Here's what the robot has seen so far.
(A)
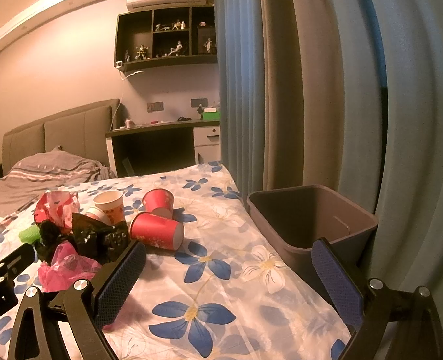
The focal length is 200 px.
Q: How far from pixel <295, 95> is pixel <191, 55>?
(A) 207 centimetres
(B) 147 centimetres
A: B
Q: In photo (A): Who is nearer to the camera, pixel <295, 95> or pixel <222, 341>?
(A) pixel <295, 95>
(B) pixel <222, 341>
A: B
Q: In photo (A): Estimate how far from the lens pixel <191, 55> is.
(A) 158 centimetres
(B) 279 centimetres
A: A
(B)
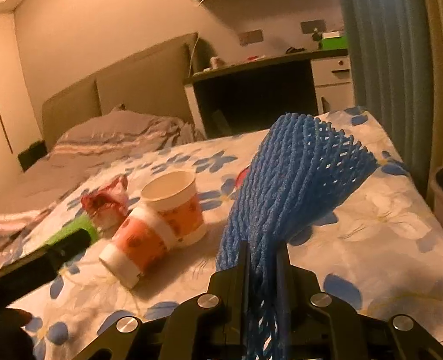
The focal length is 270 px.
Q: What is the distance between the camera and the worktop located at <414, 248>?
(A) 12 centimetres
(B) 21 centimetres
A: B
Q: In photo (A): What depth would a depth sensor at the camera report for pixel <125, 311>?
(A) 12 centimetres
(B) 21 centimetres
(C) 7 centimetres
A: B
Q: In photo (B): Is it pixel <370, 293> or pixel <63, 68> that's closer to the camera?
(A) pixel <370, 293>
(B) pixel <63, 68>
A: A
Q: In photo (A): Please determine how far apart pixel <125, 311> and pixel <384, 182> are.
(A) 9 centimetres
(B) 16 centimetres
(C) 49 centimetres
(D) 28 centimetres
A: C
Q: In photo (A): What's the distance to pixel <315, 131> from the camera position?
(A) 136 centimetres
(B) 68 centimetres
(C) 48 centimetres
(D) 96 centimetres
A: C
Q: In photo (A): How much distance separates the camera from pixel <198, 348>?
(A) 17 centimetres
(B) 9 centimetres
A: A
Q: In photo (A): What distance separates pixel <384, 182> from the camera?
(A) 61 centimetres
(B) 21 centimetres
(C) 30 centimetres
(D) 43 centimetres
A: C
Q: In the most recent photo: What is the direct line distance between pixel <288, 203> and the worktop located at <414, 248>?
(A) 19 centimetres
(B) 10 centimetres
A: A
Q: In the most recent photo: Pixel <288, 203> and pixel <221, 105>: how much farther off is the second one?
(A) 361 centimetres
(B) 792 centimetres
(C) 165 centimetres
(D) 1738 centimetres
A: C
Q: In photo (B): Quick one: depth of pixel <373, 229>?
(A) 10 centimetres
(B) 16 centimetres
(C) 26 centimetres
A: C
